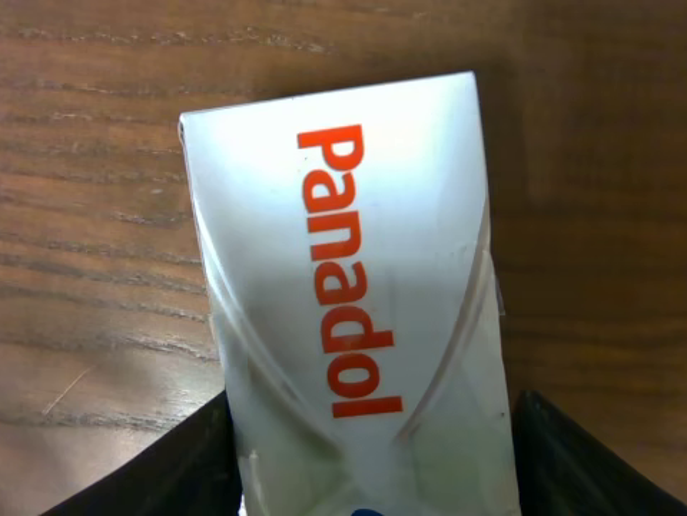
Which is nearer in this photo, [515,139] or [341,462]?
[341,462]

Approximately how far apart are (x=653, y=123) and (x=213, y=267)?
0.320 feet

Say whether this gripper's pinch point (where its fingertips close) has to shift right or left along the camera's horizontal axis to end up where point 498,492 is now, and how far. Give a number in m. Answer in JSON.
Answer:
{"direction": "right", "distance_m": 0.018}

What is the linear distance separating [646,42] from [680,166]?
2.9cm

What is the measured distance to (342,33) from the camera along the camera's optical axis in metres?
0.103

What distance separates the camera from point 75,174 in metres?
0.109

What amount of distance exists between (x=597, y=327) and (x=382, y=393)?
2.27 inches

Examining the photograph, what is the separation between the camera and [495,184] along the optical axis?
10.1cm

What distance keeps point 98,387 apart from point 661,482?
0.424 ft

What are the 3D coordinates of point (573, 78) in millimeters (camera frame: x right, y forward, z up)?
(51, 99, 40)

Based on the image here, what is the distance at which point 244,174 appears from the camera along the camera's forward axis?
2.89 inches

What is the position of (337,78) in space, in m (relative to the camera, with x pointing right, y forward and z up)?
(-0.001, 0.103, 0.040)

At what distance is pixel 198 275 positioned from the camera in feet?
0.350

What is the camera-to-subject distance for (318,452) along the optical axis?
0.241 feet

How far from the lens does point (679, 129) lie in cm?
9.7

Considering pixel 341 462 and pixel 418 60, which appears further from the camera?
pixel 418 60

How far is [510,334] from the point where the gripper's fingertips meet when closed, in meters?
0.035

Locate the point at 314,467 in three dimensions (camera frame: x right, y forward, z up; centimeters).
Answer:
(-0.4, 7.4, -3.3)

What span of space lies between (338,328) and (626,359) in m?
0.070

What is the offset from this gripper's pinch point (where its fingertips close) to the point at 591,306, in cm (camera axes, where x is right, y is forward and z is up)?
(4.8, 0.5, 2.4)

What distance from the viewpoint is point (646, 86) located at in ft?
0.321

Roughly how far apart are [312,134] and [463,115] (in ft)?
0.075

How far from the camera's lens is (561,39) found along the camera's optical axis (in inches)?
3.91

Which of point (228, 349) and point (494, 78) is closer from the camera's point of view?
point (228, 349)
